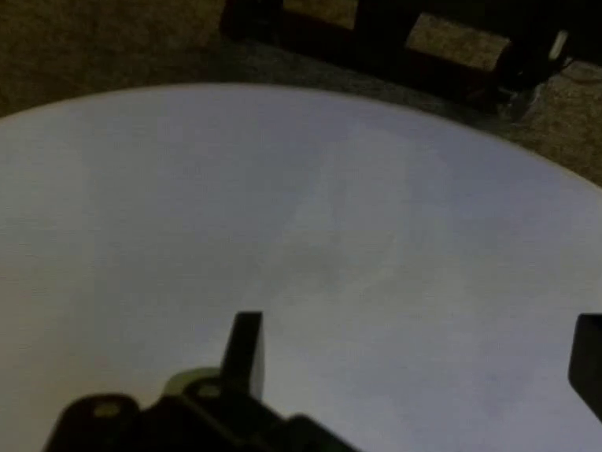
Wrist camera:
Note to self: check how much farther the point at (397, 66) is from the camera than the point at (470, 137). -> 68.5 centimeters
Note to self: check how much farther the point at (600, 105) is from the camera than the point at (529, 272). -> 71.5 centimeters
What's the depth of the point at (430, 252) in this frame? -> 52.0 centimeters
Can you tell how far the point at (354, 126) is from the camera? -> 51.5 centimeters
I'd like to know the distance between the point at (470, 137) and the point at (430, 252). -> 10.7 centimeters
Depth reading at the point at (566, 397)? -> 52.4 centimeters
